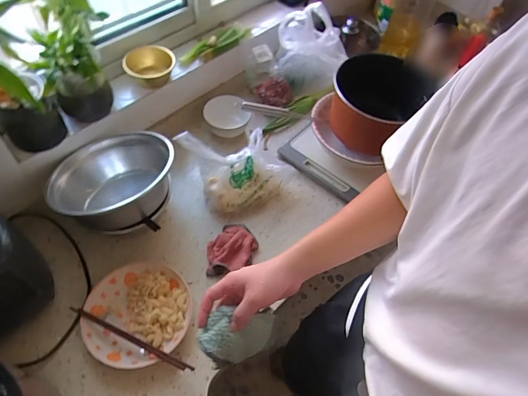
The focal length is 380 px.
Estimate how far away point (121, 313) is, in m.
0.709
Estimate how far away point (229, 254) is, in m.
0.804
